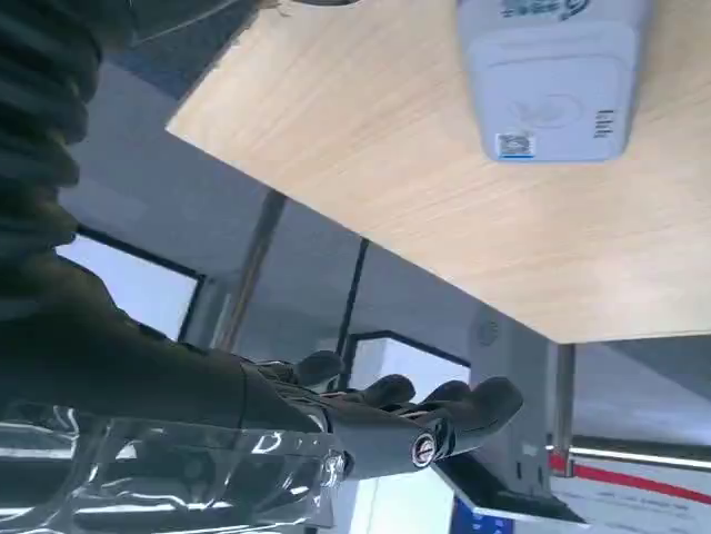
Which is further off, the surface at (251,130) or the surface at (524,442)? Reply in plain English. Between the surface at (251,130) and the surface at (524,442), the greater distance from the camera belongs to the surface at (524,442).
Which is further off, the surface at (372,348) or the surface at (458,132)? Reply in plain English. Between the surface at (372,348) and the surface at (458,132), the greater distance from the camera belongs to the surface at (372,348).
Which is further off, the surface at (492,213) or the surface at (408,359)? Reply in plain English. Between the surface at (492,213) and the surface at (408,359), the greater distance from the camera belongs to the surface at (408,359).
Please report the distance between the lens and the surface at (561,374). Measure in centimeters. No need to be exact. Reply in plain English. The depth of the surface at (561,374) is 197 cm.
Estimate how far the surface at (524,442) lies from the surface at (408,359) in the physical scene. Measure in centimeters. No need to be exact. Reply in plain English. distance from the surface at (408,359) to the surface at (524,442) is roughly 229 cm
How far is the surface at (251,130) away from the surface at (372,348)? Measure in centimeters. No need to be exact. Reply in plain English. The segment joining the surface at (251,130) and the surface at (372,348) has a length of 342 cm.
